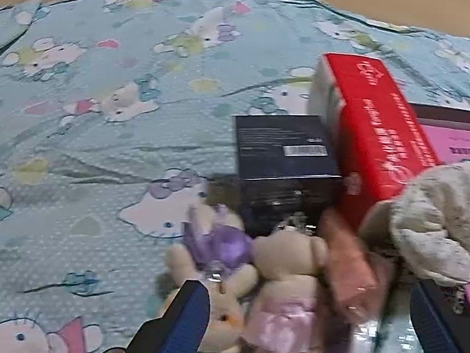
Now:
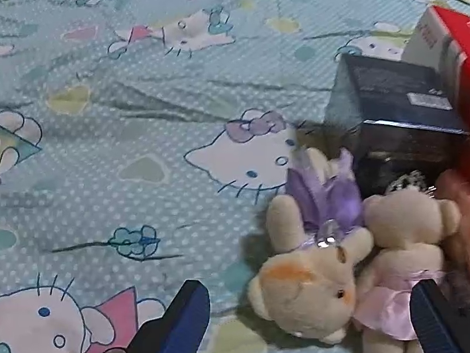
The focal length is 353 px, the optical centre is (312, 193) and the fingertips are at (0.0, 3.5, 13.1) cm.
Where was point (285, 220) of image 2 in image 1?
[178, 262]
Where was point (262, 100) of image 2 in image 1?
[179, 160]
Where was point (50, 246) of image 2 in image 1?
[22, 288]
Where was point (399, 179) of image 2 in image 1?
[285, 220]
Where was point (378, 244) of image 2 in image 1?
[262, 276]
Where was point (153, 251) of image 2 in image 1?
[93, 289]
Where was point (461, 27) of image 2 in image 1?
[350, 70]
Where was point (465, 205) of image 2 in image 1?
[335, 239]
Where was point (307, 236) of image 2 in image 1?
[199, 274]
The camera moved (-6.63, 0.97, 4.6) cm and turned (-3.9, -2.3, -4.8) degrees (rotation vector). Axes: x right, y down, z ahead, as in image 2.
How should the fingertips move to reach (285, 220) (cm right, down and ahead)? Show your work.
Match in image 1: (178, 262)
Lens distortion: too large to triangulate
Estimated depth ≈ 17.2 cm
Right of the camera = (x - centre x) * depth / focal length = (285 - 312) * 17.2 / 353 = -1.3 cm
Down from the camera = (y - centre y) * depth / focal length = (220 - 193) * 17.2 / 353 = 1.3 cm
From the fingertips = (right, down, depth) - fingertips = (-1.3, 1.3, 17.2) - (0.0, 3.5, 13.1) = (-1.3, -2.2, 4.1) cm
Between the fingers? no
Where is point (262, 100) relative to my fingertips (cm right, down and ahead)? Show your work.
Match in image 1: (179, 160)
Lens distortion: too large to triangulate
Estimated depth ≈ 26.0 cm
Right of the camera ≈ -3.8 cm
Down from the camera ≈ -7.1 cm
From the fingertips = (right, down, depth) - fingertips = (-3.8, -7.1, 26.0) - (0.0, 3.5, 13.1) = (-3.8, -10.6, 12.9) cm
Between the fingers? no
